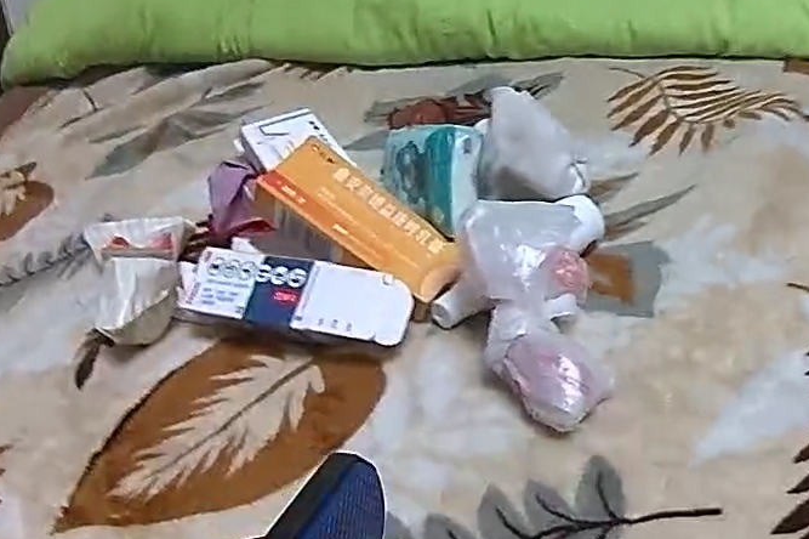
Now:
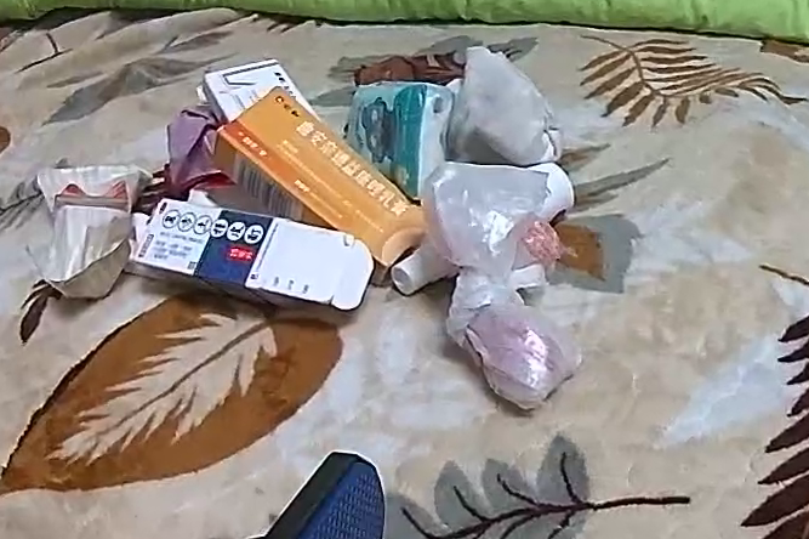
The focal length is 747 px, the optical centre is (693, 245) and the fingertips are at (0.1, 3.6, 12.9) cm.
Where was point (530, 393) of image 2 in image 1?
[566, 417]
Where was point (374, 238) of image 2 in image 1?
[413, 276]
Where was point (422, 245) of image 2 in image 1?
[459, 281]
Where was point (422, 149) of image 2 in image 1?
[455, 189]
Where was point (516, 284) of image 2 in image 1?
[549, 314]
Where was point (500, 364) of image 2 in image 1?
[536, 391]
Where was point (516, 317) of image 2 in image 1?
[550, 345]
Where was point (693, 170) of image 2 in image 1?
[720, 194]
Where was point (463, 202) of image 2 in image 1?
[494, 238]
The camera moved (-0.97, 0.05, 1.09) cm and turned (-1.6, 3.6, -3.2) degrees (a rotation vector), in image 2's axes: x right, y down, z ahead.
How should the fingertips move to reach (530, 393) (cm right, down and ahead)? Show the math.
In image 1: (566, 417)
Lens distortion: small
Without the rotation = (566, 417) rotated by (1.6, -3.6, 3.2) degrees = (509, 389)
Parallax in x = 509 - 530 = -21 px
Pixels from centre = 509 - 693 = -184 px
Depth = (focal length * move right - pixels from centre * move ahead) / parallax = (747 * (-0.97) - (-184) * 1.09) / (-21) = (-724.59 - (-200.56)) / (-21) = -524.03 / (-21) = 25.0 cm
Right of the camera ≈ -5.6 cm
Down from the camera ≈ 5.1 cm
Offset = (right, down, depth) - fingertips = (-5.6, 5.1, 25.0) - (0.1, 3.6, 12.9) = (-5.7, 1.5, 12.1) cm
Between the fingers? no
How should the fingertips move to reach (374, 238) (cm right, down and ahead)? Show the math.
In image 1: (413, 276)
Lens distortion: too large to triangulate
Depth by eye ≈ 30.2 cm
Right of the camera ≈ -13.8 cm
Down from the camera ≈ -0.3 cm
Offset = (right, down, depth) - fingertips = (-13.8, -0.3, 30.2) - (0.1, 3.6, 12.9) = (-13.9, -3.9, 17.3) cm
Between the fingers? no
